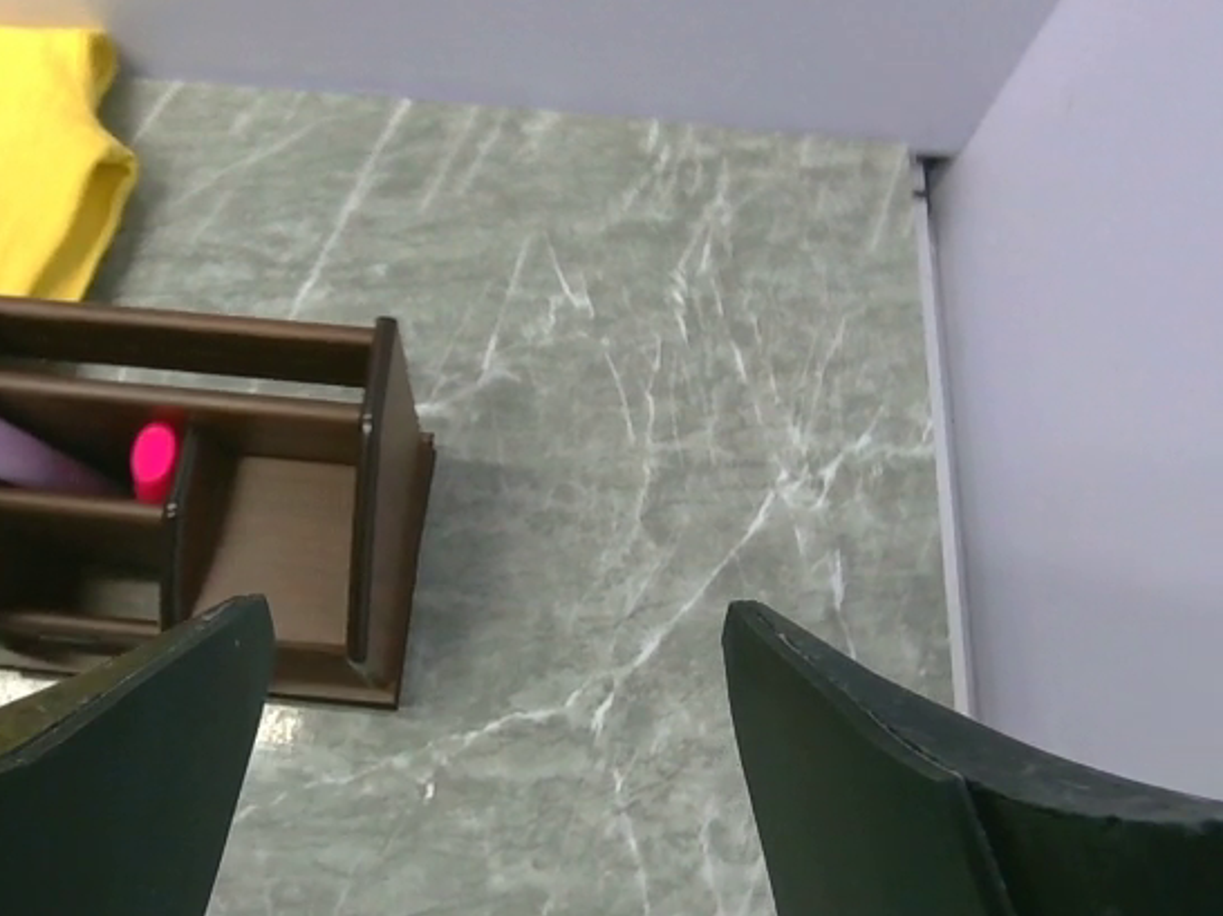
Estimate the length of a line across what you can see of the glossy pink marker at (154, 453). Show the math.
Real size ≈ 3.2 cm
Opposite edges: (154, 424), (154, 502)
Size in pixels = 502 − 424 = 78 px
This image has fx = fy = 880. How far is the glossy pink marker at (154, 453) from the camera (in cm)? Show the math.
Distance from the camera = focal length × real size / size in pixels = 880 × 3.2 / 78 = 36.1 cm
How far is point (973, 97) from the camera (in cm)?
53.0
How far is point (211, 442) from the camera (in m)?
0.367
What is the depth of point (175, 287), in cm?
51.6
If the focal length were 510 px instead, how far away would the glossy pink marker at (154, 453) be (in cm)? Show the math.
Distance from the camera = focal length × real size / size in pixels = 510 × 3.2 / 78 = 20.9 cm
